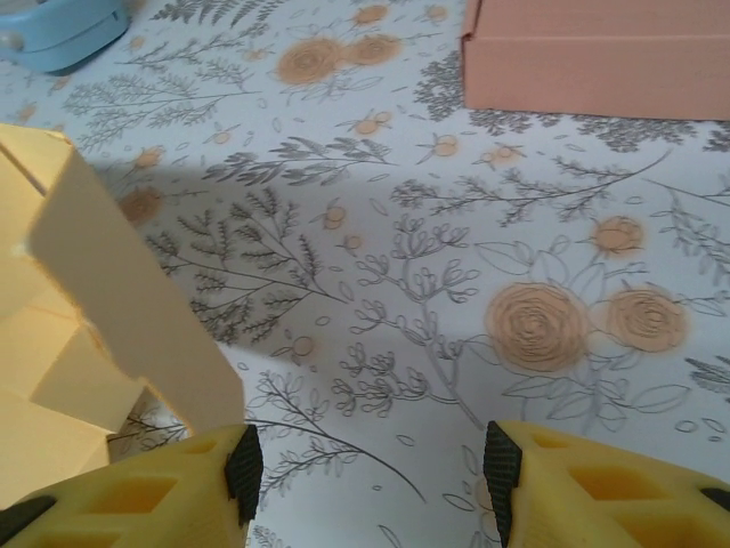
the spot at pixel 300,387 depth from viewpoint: 18.5 centimetres
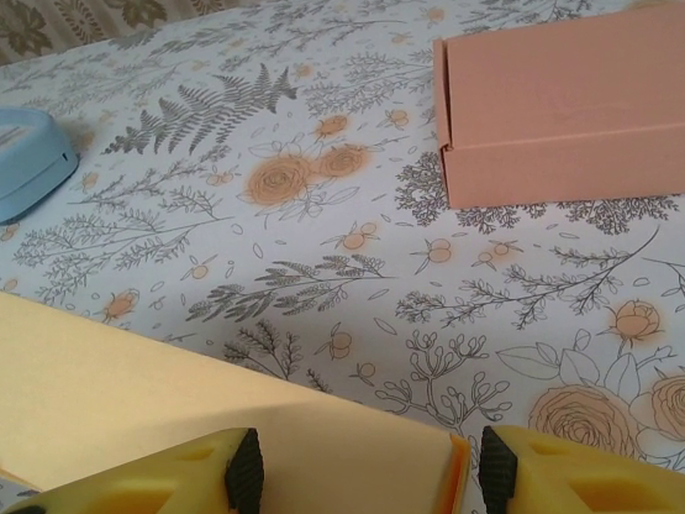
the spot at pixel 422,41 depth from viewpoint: 36.9 centimetres
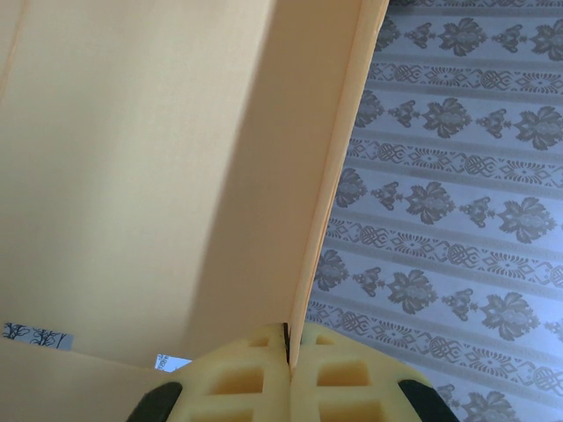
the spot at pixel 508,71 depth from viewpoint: 53.5 centimetres
